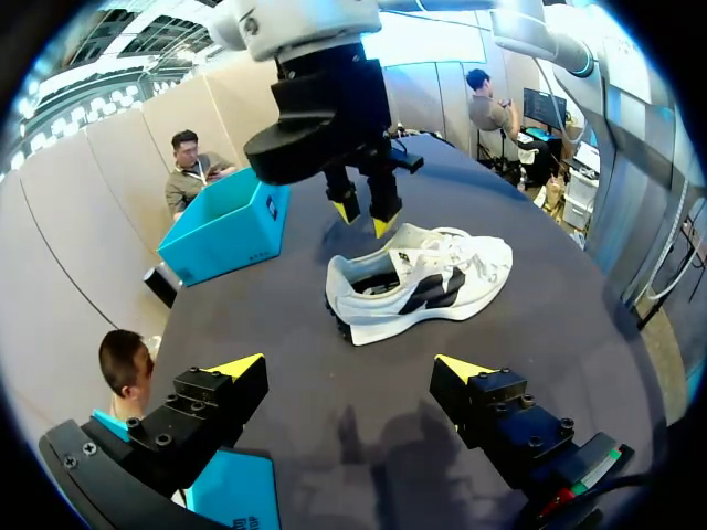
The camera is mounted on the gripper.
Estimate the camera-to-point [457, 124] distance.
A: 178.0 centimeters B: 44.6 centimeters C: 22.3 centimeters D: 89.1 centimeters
A
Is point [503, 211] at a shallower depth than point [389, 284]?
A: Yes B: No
B
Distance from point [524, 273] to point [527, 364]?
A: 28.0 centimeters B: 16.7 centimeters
B
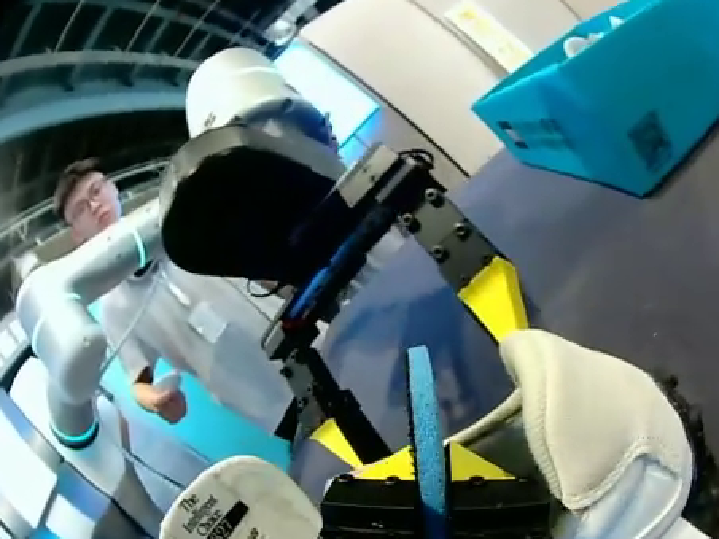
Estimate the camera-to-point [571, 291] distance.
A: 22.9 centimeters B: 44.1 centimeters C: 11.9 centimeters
A
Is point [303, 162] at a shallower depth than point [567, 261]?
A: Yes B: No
A
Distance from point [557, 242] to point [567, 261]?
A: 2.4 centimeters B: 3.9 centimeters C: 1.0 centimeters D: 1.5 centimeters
B
